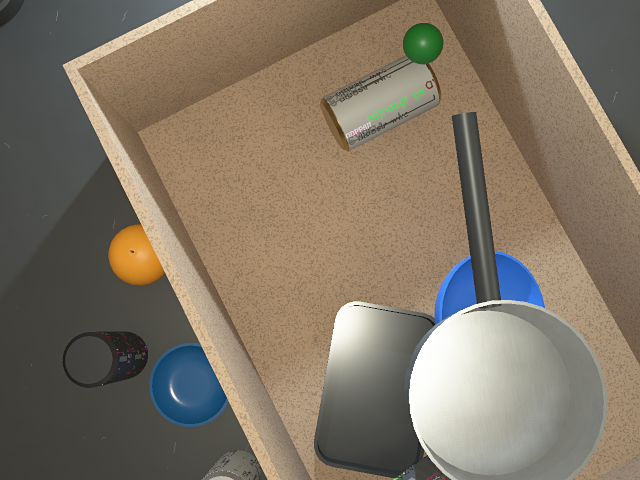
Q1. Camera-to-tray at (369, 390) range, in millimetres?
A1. From where the picture was taken, the tray at (369, 390) is about 854 millimetres away.

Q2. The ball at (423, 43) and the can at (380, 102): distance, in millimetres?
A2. Taking depth into account, the ball at (423, 43) and the can at (380, 102) are 76 millimetres apart.

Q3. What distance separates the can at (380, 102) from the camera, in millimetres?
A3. The distance between the camera and the can at (380, 102) comes out to 828 millimetres.

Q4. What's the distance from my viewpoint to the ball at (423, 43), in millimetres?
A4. The ball at (423, 43) lies at roughly 797 millimetres from the camera.

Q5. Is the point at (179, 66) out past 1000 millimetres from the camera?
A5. no

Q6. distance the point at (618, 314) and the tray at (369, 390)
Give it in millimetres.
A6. The estimated distance from the tray at (369, 390) to the point at (618, 314) is 285 millimetres.

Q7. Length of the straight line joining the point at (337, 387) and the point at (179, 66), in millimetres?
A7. The distance separating the point at (337, 387) and the point at (179, 66) is roughly 382 millimetres.

